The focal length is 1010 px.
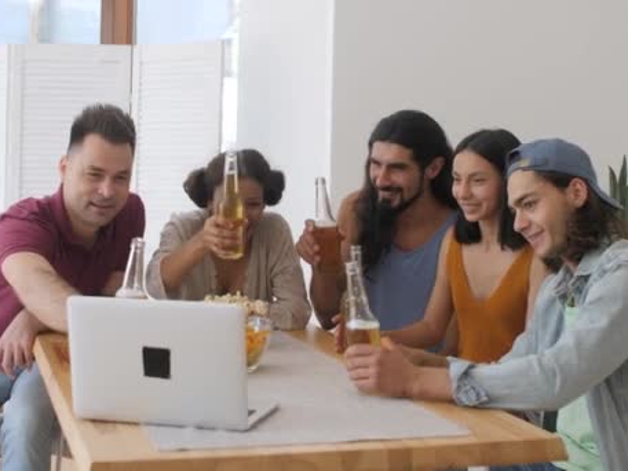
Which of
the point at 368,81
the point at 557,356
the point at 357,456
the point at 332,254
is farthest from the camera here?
the point at 368,81

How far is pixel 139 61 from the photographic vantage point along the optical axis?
438 centimetres

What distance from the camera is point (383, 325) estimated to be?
2822mm

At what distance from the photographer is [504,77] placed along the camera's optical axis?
4105 mm

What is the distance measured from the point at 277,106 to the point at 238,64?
1.34 feet

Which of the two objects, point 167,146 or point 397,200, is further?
point 167,146

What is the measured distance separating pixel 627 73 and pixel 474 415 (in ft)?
9.77

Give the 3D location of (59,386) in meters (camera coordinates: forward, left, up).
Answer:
(1.74, 0.44, -0.26)

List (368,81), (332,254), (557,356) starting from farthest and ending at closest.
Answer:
(368,81)
(332,254)
(557,356)

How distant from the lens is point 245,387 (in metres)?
1.46

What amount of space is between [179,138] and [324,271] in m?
1.76

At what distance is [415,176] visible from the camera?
2781 millimetres

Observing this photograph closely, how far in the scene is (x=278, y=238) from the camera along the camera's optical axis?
9.07 feet

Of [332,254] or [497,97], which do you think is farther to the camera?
[497,97]

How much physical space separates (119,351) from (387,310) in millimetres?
1402

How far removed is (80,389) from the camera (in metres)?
1.52

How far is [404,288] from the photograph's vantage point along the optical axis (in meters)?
2.78

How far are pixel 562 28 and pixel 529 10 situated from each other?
164 millimetres

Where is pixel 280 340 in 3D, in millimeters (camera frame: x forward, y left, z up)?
(2373, 79, -247)

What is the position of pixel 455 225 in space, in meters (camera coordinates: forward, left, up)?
(2.62, -0.36, 0.03)

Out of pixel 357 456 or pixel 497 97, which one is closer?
pixel 357 456

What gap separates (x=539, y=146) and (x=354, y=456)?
0.81 m

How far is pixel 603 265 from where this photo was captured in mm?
1807
